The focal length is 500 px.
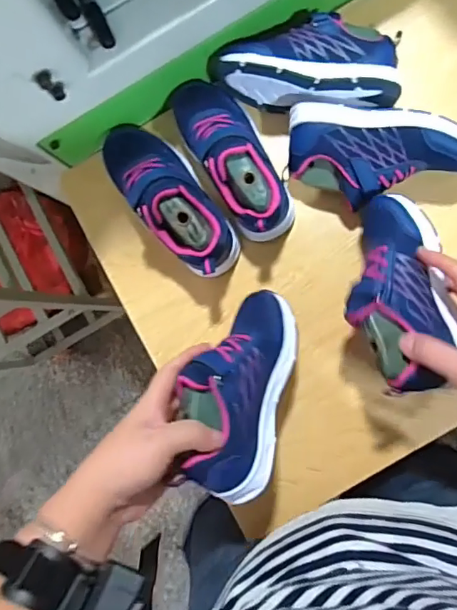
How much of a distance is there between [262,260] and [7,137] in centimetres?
29.1

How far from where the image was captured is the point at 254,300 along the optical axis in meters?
0.518

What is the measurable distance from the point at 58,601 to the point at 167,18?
0.483 metres

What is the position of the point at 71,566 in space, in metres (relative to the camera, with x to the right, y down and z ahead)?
(-0.107, 0.178, 0.369)

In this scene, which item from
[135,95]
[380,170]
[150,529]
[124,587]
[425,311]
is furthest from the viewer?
[150,529]

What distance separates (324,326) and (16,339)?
0.763 metres

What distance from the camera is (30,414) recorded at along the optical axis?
1420 mm

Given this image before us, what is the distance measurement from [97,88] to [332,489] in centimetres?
47.1

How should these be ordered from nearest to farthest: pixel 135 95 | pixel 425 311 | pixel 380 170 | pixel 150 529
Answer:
pixel 425 311, pixel 380 170, pixel 135 95, pixel 150 529

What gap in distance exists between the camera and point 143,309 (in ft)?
1.907

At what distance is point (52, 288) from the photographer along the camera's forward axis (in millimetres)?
1155

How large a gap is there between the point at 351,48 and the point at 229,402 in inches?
14.87

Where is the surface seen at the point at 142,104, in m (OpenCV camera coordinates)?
(-0.099, -0.232, 0.563)

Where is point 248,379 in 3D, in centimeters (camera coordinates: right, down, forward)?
(1.9, 6.6, 45.6)

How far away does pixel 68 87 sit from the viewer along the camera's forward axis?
0.464m

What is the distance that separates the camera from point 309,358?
0.554m

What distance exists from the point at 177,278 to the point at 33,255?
66.9 cm

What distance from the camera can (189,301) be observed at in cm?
57.6

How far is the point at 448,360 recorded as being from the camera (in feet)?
1.335

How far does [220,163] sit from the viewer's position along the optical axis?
486 mm

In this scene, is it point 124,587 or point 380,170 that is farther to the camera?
point 380,170

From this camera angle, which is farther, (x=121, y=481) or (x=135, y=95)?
(x=135, y=95)
